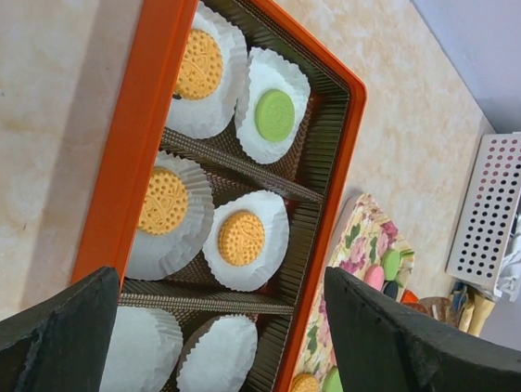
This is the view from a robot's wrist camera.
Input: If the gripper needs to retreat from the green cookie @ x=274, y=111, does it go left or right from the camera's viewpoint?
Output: Left
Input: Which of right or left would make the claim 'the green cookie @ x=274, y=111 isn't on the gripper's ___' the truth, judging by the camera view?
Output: Left
